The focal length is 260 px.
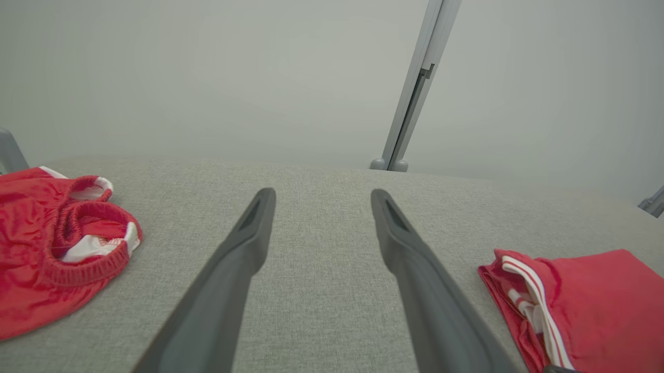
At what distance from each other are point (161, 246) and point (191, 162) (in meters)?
0.173

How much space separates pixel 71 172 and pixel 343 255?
0.353 metres

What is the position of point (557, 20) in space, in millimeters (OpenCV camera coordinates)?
(521, -367, 553)

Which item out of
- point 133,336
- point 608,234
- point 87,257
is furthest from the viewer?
point 608,234

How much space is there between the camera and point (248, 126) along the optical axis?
0.636m

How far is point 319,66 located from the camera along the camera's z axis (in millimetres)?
572

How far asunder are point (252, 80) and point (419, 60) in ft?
1.273

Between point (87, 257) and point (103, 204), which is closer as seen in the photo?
point (87, 257)

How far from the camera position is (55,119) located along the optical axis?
0.580 meters

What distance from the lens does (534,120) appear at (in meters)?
0.692

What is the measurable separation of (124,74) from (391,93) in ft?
1.995

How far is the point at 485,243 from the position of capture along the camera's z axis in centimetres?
28.8

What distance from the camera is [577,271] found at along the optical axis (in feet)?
0.699

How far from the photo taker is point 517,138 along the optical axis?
2.368 ft

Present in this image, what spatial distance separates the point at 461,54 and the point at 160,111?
72.2cm

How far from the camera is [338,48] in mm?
555

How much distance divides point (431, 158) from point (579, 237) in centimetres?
43.8

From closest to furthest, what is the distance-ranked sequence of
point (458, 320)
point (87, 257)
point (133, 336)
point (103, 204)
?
point (458, 320) < point (133, 336) < point (87, 257) < point (103, 204)

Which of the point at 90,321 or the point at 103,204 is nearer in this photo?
the point at 90,321

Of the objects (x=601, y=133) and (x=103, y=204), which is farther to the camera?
(x=601, y=133)

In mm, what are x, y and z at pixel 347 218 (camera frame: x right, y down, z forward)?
(19, 44, 291)

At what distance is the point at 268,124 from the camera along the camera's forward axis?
2.091 feet

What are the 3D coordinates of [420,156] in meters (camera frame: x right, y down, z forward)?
(0.260, -0.067, 0.734)
